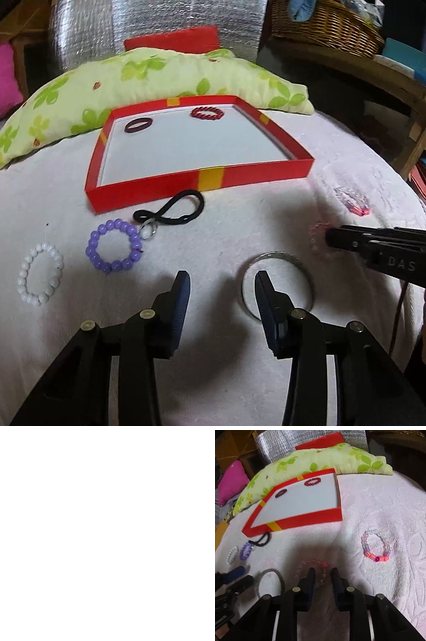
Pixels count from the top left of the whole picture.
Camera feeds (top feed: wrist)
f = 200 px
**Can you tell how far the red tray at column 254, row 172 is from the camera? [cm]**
Somewhere near 21.3 cm.

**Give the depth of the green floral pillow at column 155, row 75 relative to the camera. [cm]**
Roughly 33.3 cm.

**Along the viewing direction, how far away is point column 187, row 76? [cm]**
It's 34.9 cm away.

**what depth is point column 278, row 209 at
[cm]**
Somewhere near 20.2 cm.

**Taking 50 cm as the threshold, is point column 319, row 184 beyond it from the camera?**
no

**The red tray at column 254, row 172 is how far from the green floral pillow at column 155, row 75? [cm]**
approx 31.5 cm

